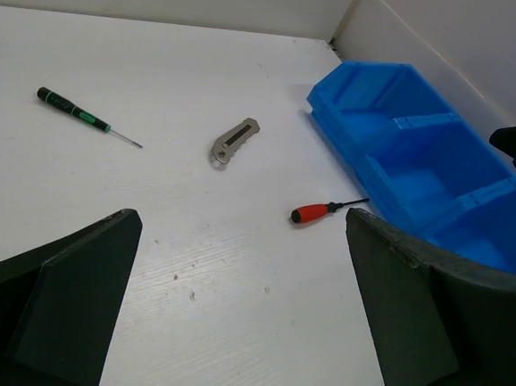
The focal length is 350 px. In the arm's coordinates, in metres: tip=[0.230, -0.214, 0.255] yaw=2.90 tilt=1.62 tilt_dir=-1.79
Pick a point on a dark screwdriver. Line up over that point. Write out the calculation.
Dark screwdriver: at (46, 95)
Where the gripper would land: (149, 361)
Error right in the picture: about -0.190 m
Error up in the picture: about 0.285 m
Picture right, in the arm's axes = (cos(yaw), sin(yaw)) = (cos(2.90), sin(2.90)) = (-0.971, 0.239)
Picture up, in the arm's axes = (-sin(yaw), cos(yaw)) = (-0.239, -0.971)
Move = error right * picture right + error up * picture up = -0.190 * (-0.971, 0.239) + 0.285 * (-0.239, -0.971) = (0.116, -0.322) m
Goal = tip + move = (0.230, -0.214) + (0.116, -0.322) = (0.346, -0.536) m
Length of the move = sqrt(0.116^2 + (-0.322)^2) = 0.342 m
Lined up before the move (within 0.02 m)? 0.342 >= 0.02, so no
